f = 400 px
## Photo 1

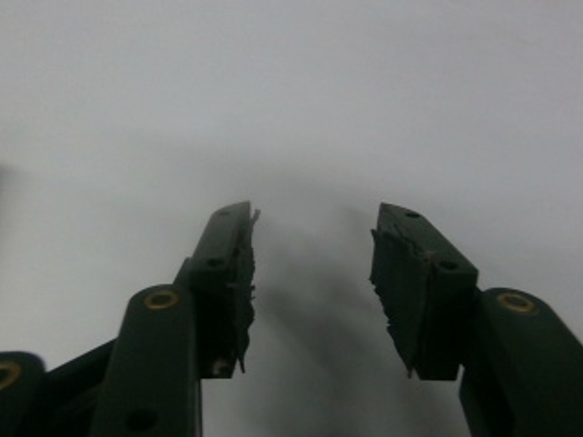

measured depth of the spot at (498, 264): 12.1 cm
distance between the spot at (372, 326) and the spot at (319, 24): 12.9 cm
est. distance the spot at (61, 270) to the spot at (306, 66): 11.7 cm
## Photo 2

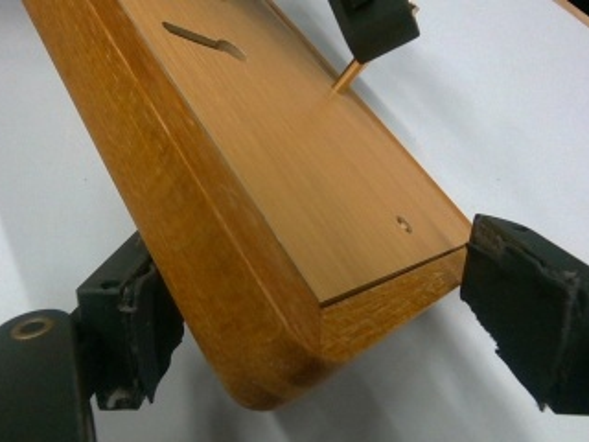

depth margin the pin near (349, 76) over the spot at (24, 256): 3.7 cm
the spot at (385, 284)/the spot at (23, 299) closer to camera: the spot at (385, 284)
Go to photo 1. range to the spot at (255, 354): 10.9 cm
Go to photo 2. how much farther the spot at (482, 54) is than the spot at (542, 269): 19.0 cm
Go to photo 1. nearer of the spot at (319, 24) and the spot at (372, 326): the spot at (372, 326)
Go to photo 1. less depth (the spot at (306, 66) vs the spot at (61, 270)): the spot at (61, 270)
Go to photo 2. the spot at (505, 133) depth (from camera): 21.9 cm
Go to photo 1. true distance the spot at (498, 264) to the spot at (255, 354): 7.7 cm
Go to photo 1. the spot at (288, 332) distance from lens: 11.1 cm
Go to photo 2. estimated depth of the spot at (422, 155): 19.1 cm
